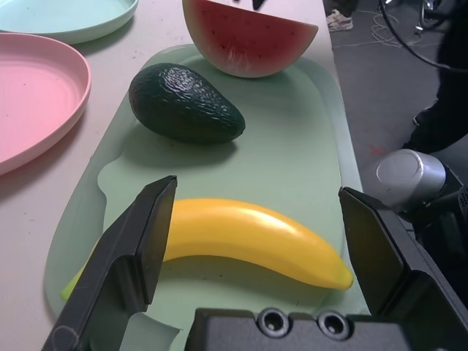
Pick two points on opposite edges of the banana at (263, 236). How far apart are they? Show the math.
Physical span ≈ 3.3 cm
Endpoints: (258, 266), (268, 209)
Span in the image = √((268 − 258)² + (266 − 209)²) = 58 px
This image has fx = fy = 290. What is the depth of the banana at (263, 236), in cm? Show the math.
Distance = focal length × physical span / span in the image = 290 × 3.3 / 58 = 16.5 cm
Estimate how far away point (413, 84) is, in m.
1.54
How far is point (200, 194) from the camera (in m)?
0.22
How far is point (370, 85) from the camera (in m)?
1.53
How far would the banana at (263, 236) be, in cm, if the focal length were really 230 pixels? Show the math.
Distance = focal length × physical span / span in the image = 230 × 3.3 / 58 = 13.1 cm
